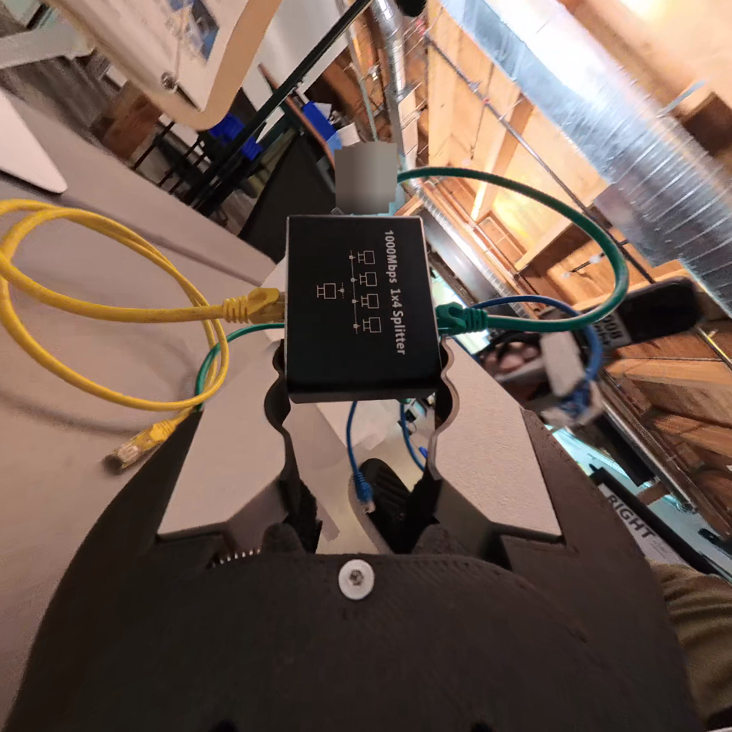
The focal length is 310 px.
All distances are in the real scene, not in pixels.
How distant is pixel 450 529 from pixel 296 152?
103.8cm

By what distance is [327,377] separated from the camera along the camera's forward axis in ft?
0.385

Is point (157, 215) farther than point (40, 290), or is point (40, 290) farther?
point (157, 215)

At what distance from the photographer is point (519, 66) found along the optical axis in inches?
84.76

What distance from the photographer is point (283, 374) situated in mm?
125

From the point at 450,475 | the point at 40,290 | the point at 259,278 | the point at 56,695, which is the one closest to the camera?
the point at 56,695

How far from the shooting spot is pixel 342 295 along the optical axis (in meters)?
0.128

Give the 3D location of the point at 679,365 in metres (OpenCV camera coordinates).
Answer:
(4.195, -0.008, 4.108)

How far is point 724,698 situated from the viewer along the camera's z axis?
250mm

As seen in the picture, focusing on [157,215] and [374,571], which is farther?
[157,215]

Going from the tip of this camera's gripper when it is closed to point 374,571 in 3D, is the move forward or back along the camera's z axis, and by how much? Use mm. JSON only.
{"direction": "back", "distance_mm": 101}

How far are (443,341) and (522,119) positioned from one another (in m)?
4.730

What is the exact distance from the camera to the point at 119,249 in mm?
297

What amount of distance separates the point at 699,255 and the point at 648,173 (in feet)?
2.050

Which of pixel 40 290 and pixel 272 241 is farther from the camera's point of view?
pixel 272 241

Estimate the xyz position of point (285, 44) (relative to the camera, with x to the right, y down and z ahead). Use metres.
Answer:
(-1.115, -4.452, 4.246)

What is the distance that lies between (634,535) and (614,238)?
3.682 meters

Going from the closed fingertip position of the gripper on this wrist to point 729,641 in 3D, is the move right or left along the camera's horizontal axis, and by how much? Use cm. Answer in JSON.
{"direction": "right", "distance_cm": 33.9}

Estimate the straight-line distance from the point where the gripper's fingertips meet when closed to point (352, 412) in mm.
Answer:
220

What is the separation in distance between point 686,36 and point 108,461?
2.869 metres

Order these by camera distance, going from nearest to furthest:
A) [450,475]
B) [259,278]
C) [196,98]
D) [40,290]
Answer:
1. [450,475]
2. [40,290]
3. [196,98]
4. [259,278]

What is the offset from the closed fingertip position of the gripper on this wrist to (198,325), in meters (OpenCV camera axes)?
(-0.176, -0.029, 0.170)

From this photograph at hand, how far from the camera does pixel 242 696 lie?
0.039 meters

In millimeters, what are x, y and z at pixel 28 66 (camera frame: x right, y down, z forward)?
(-2300, -2043, 2092)

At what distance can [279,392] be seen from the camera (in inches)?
4.00

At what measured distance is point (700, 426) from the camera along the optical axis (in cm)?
463.2

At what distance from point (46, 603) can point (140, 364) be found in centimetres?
15.0
